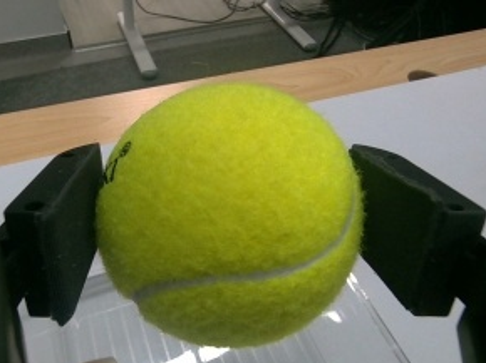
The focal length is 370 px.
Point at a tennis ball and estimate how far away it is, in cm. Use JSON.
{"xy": [228, 216], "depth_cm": 7.8}
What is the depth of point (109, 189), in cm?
9.5
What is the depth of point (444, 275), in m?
0.081
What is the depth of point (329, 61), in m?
0.487
